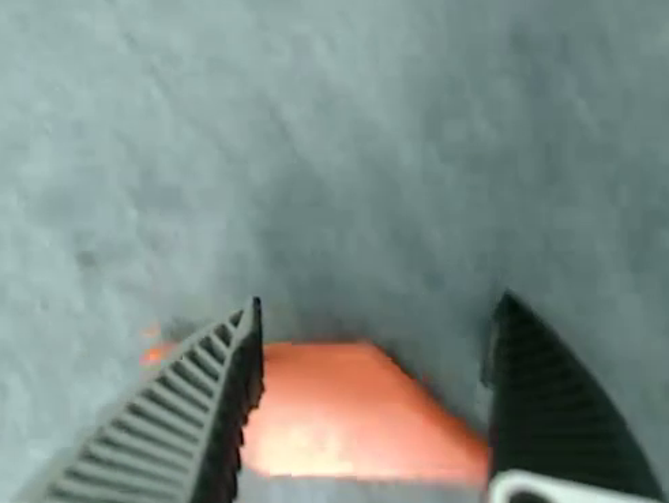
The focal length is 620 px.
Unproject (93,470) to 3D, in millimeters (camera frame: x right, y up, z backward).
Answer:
(-32, -29, -83)

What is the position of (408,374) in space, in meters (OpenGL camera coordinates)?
(0.017, -0.028, -0.143)

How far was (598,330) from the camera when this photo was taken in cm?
13.5

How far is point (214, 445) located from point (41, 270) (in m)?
0.080

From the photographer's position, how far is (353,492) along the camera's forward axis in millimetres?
144

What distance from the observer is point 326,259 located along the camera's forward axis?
138mm

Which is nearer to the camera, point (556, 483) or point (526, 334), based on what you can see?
point (556, 483)

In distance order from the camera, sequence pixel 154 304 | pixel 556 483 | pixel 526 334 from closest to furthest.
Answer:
pixel 556 483
pixel 526 334
pixel 154 304

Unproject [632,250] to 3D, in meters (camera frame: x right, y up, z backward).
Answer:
(0.061, 0.000, -0.130)

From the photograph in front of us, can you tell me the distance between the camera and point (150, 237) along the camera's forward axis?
141mm

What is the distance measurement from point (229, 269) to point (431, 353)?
0.049 metres

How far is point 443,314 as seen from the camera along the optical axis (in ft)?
0.453

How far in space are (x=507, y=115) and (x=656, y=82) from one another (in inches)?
1.11

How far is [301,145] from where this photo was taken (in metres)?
0.133

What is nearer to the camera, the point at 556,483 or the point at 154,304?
the point at 556,483

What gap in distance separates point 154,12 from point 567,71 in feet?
0.282

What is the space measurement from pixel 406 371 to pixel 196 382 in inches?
2.30

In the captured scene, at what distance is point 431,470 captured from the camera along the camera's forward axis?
12.5 cm

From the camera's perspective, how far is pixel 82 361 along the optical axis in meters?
0.150

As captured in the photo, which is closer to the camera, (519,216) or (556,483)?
(556,483)

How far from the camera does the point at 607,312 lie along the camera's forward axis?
5.26 inches

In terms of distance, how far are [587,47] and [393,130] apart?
41 mm

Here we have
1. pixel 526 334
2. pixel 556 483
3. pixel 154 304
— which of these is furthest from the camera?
pixel 154 304
